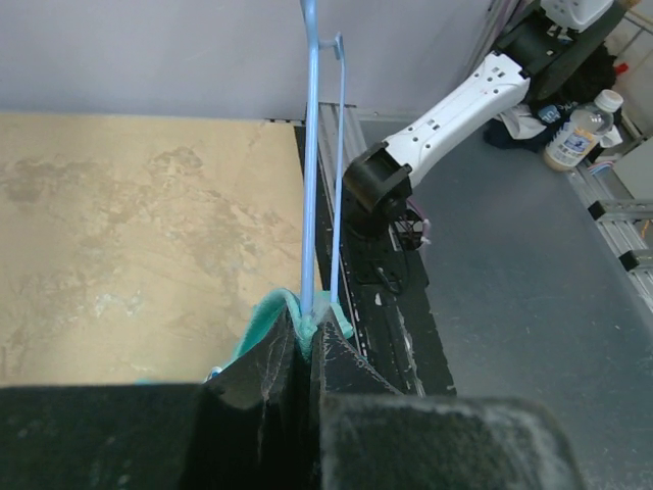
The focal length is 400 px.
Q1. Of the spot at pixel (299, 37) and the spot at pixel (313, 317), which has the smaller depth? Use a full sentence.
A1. Between the spot at pixel (299, 37) and the spot at pixel (313, 317), the one that comes first in depth is the spot at pixel (313, 317).

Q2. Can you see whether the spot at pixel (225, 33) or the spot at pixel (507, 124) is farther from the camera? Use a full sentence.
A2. Between the spot at pixel (507, 124) and the spot at pixel (225, 33), the one that lies farther from the camera is the spot at pixel (507, 124).

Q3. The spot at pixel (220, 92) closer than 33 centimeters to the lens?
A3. no

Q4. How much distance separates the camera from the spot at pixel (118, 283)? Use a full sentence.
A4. The range from the camera to the spot at pixel (118, 283) is 50.7 centimeters.

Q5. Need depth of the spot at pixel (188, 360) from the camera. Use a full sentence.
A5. The distance between the lens and the spot at pixel (188, 360) is 47.3 centimeters.

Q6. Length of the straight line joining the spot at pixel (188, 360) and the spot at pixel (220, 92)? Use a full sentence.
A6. Taking depth into account, the spot at pixel (188, 360) and the spot at pixel (220, 92) are 47.8 centimeters apart.

